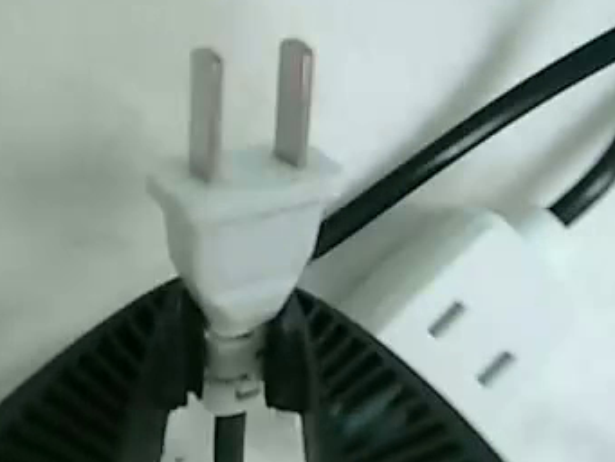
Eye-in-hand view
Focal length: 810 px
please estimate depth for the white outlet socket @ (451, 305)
13.5 centimetres

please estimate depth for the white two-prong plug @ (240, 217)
11.2 centimetres

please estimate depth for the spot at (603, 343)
15.7 centimetres

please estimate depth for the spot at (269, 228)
11.4 centimetres

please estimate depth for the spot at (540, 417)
15.7 centimetres

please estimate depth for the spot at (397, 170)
14.2 centimetres

